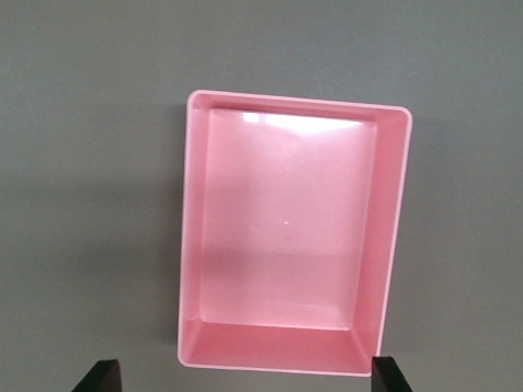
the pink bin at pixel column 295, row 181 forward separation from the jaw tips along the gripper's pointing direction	41.1 cm
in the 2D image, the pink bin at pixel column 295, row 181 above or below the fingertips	above
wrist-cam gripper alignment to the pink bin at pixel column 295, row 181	4.3 cm right / 5.2 cm up
